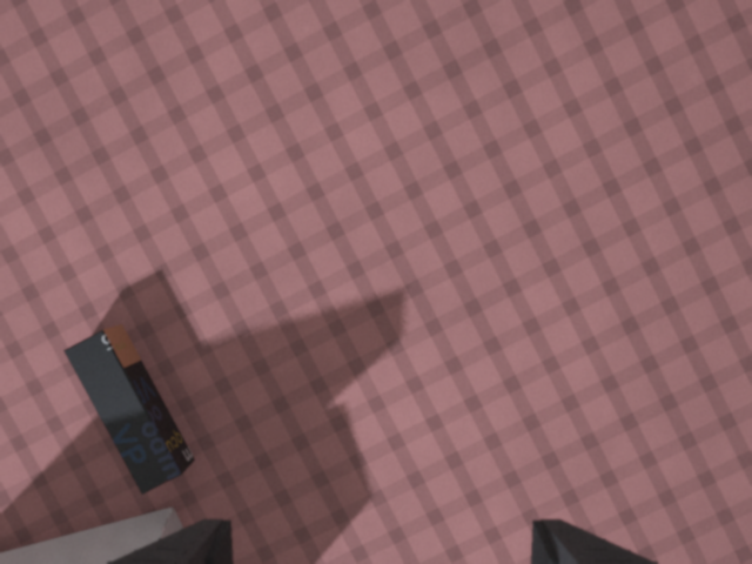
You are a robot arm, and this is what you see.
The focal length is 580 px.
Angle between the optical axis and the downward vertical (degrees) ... 4
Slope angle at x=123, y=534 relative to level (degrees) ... 74
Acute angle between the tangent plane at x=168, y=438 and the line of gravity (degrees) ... 1
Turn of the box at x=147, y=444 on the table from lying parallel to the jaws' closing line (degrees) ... 63
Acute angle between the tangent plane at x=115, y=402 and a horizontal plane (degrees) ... 0
